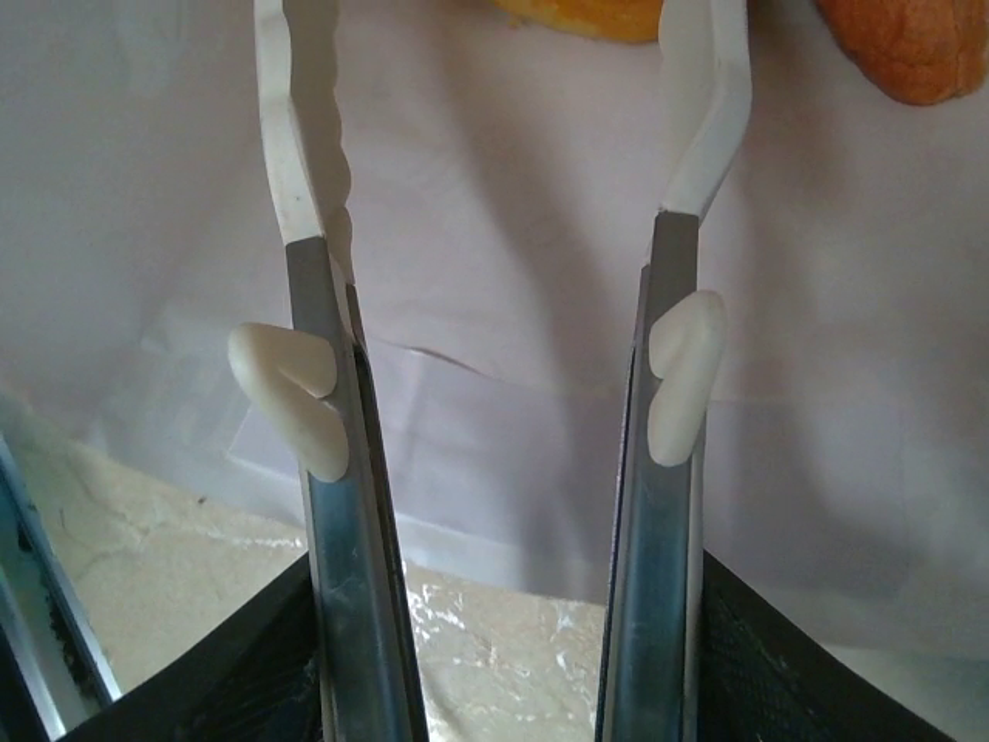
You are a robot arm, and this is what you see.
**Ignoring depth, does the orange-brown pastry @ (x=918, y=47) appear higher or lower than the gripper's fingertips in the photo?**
In the photo, the orange-brown pastry @ (x=918, y=47) appears higher than the gripper's fingertips.

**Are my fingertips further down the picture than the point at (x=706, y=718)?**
No.

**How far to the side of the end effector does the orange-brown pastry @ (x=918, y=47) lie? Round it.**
To be in line with the orange-brown pastry @ (x=918, y=47), the fingertips should slide 11 cm to the right.

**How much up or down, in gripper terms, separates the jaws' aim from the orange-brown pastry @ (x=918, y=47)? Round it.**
To bring the jaws onto the orange-brown pastry @ (x=918, y=47) vertically in the wrist view, the gripper should travel 7 cm up.

